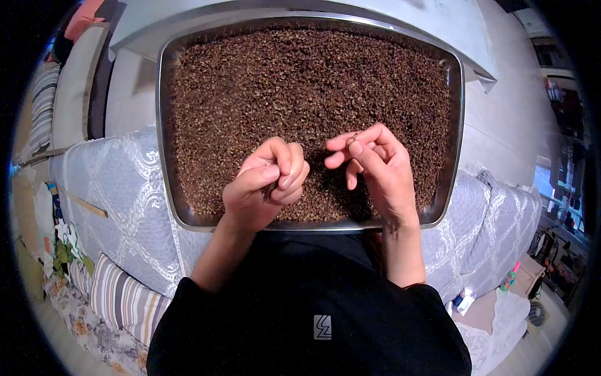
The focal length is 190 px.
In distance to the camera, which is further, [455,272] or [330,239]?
[455,272]

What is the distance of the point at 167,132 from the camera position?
0.976 feet

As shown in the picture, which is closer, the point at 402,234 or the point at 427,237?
the point at 402,234

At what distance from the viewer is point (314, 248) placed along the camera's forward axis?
0.325 meters

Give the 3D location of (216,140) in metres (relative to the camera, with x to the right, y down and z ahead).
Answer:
(-0.144, -0.086, 0.290)

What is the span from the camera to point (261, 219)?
0.840ft

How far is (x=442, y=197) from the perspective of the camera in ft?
1.165

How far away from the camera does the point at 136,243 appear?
434mm

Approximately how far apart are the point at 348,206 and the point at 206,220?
0.296 m

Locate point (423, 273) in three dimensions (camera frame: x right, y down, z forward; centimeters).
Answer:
(24.4, 16.1, 30.8)

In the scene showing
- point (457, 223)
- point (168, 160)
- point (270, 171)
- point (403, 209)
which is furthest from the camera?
point (457, 223)

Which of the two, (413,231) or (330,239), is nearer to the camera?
(413,231)

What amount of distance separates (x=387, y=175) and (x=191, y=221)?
1.191 feet

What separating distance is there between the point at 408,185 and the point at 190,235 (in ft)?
1.758

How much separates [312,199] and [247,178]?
0.180m

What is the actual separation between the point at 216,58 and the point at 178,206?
293 millimetres

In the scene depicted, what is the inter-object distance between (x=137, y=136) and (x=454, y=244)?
105.5 cm

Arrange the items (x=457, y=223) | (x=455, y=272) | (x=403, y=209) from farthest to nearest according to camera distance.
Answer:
(x=455, y=272) → (x=457, y=223) → (x=403, y=209)

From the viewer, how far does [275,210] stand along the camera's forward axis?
10.44 inches

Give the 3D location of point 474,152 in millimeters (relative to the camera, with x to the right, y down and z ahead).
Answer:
(1025, -239, 789)

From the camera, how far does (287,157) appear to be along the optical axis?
7.70 inches

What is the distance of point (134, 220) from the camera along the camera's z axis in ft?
1.357

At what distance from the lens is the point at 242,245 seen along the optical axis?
0.271 metres
